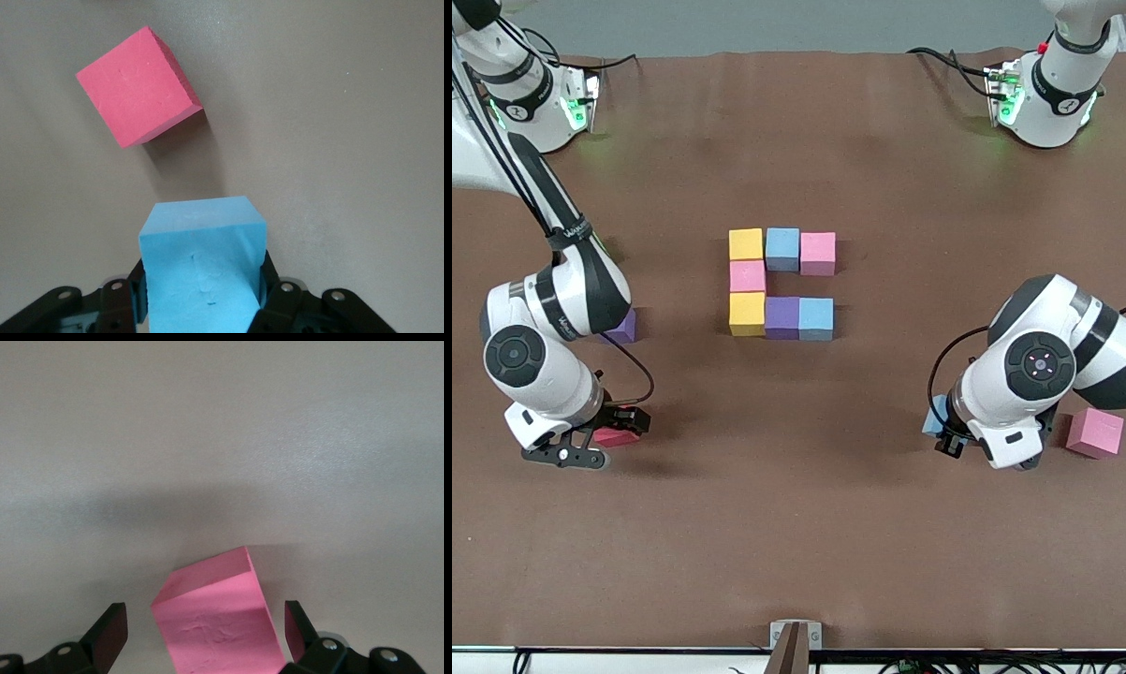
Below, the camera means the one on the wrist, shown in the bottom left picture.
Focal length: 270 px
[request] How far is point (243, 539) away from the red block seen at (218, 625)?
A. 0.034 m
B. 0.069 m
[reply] B
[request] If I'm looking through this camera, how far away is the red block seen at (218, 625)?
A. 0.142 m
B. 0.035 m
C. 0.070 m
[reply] A
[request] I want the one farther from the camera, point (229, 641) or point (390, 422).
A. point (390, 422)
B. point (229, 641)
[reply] A
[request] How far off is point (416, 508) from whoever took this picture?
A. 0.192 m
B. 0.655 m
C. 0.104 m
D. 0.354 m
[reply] A
